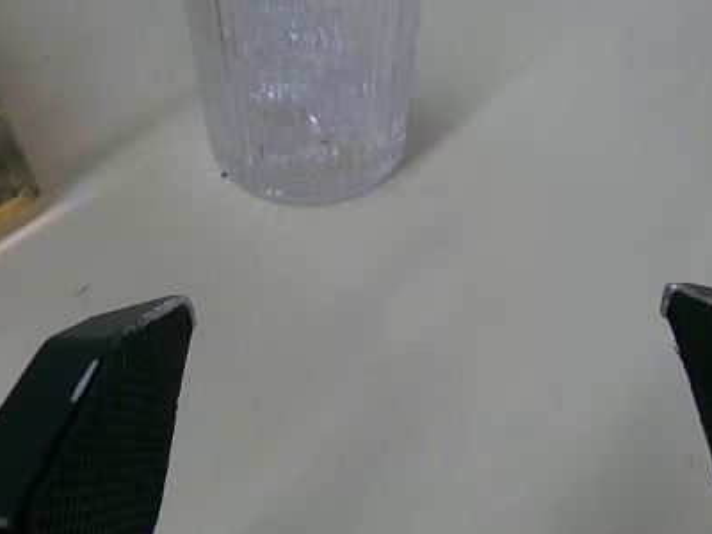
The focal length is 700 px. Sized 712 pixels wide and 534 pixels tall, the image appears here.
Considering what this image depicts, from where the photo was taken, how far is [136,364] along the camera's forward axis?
80 mm

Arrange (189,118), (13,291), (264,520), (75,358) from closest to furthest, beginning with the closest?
1. (75,358)
2. (264,520)
3. (13,291)
4. (189,118)

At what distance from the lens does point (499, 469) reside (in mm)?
169

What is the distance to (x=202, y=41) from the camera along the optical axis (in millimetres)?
191

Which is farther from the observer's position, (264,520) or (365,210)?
(365,210)

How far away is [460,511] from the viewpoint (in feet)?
0.536

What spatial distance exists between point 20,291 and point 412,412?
11.7 centimetres

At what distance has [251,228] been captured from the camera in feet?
0.719

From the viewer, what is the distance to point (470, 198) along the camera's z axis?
8.99 inches

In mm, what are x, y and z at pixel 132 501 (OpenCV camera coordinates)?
(-25, 26, 77)

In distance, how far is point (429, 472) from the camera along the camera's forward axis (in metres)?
0.170

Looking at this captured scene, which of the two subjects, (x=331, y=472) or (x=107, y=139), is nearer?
(x=331, y=472)

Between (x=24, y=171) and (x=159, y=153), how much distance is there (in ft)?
0.139

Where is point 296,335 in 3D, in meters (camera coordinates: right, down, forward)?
(-0.017, 0.019, 0.195)

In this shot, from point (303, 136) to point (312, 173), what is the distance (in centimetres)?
1.5

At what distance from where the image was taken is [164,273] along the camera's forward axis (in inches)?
8.16

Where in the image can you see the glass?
(301, 20)

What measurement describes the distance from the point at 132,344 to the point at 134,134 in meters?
0.179
